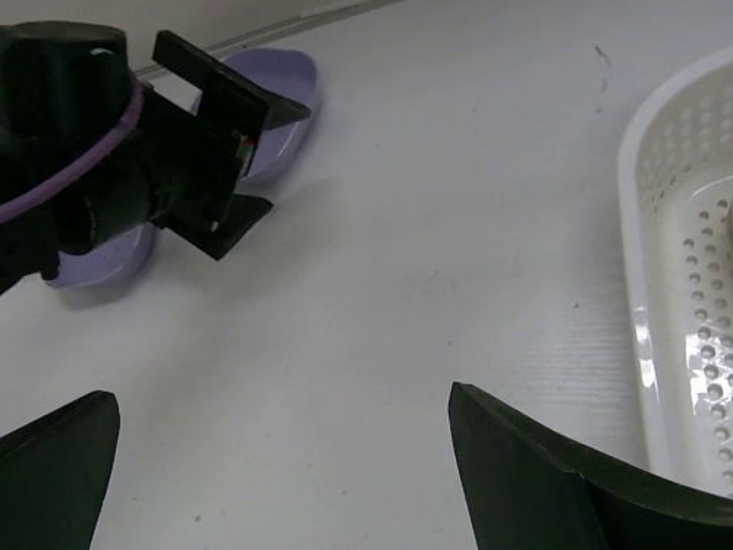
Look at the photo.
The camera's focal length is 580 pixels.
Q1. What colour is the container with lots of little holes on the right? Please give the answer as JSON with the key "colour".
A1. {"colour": "white"}

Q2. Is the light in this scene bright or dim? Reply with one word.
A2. Dim

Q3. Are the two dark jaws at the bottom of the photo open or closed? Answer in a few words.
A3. They are open

Q4. Is the bin @ (675,263) left or right of the robot hand?
A4. That's right.

